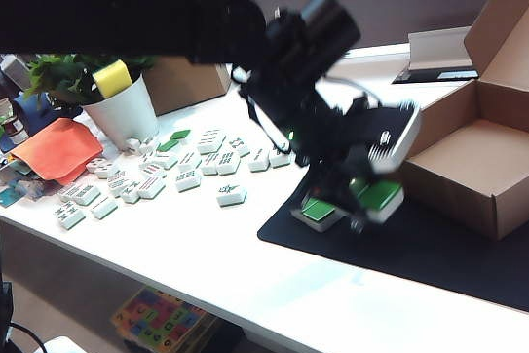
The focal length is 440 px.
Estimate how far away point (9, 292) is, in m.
0.531
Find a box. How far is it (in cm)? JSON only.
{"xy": [472, 166], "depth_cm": 57.2}
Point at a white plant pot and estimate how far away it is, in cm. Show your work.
Position in the image: (125, 116)
Edges: (101, 129), (150, 104)
Span in the image = sqrt((150 - 101)^2 + (129 - 104)^2) = 55 px
True span: about 13.4 cm
Distance = focal length * true span / span in the image = 440 * 13.4 / 55 = 107.2 cm
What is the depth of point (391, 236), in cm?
53.5
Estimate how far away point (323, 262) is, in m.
0.545
